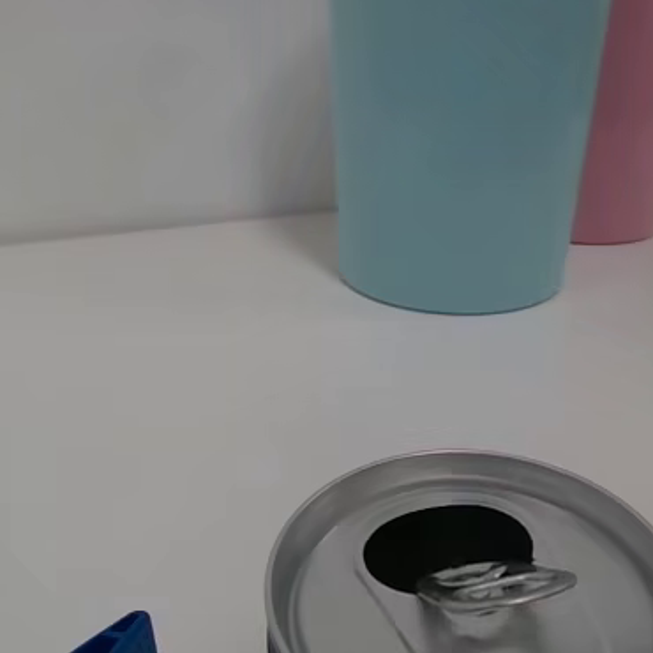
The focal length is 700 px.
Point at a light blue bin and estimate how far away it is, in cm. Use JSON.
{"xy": [468, 41], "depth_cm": 33.2}
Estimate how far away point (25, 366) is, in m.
0.346
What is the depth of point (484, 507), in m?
0.102
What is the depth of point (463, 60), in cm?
33.7
